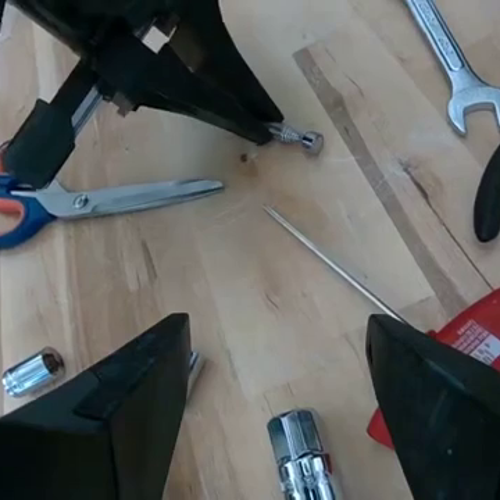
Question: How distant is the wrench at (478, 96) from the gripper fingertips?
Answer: Distance is 0.165 m.

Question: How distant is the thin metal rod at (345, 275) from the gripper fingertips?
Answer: Distance is 0.094 m.

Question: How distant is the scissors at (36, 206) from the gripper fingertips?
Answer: Distance is 0.227 m.

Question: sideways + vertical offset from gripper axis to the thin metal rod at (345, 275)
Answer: It's 0.036 m to the right and 0.023 m down.

